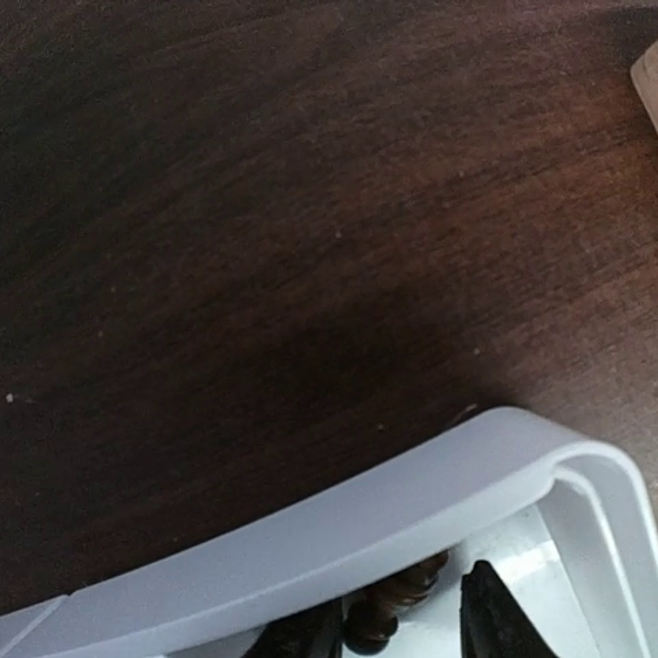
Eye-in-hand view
sideways move needed to align with the small dark brown wooden pawn at (x=373, y=617)?
0.6 centimetres left
